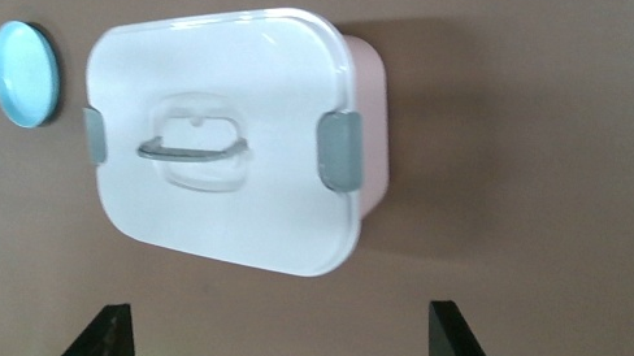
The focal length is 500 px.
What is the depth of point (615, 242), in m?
0.453
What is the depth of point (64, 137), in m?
0.862
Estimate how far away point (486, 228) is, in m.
0.512
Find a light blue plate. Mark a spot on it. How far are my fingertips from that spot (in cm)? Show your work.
Where the fingertips would meet: at (280, 311), depth ≈ 16.4 cm
Light blue plate: at (22, 60), depth ≈ 88.0 cm
Ahead = object depth - fingertip depth = 88.0 - 16.4 = 71.6 cm
Right of the fingertips ≈ -50.2 cm
Down from the fingertips ≈ -17.9 cm
Distance = √(ahead² + right² + down²) = √(71.6² + (-50.2)² + (-17.9)²) = 89.3 cm
